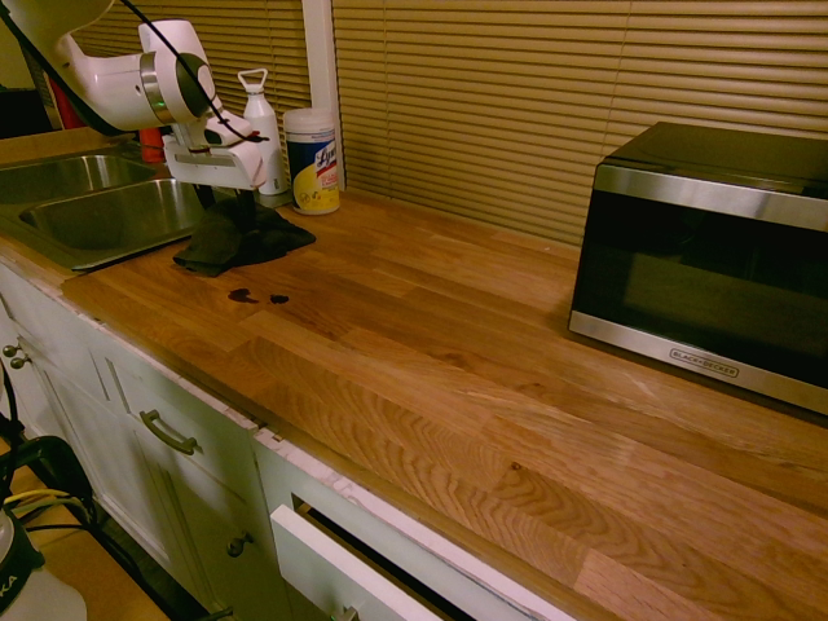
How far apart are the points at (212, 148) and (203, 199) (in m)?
0.14
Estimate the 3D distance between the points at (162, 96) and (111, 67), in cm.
7.2
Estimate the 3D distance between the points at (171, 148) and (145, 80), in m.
0.21
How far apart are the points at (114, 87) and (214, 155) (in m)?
0.18
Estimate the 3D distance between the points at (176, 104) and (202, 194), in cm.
24.5
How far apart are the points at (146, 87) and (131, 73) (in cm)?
2.6
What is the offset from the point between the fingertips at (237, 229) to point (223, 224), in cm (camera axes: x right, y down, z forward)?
-3.3, -1.2, 1.7
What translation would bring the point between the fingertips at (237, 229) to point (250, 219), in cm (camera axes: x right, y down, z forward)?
3.8, -1.1, -4.5
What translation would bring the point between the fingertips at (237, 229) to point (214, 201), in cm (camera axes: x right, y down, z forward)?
-3.9, -5.0, -1.2
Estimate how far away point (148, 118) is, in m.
0.71
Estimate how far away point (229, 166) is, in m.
0.84
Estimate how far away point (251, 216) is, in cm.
90.7
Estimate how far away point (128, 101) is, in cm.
68.4
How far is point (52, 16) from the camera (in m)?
0.51
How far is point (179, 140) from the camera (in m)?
0.82
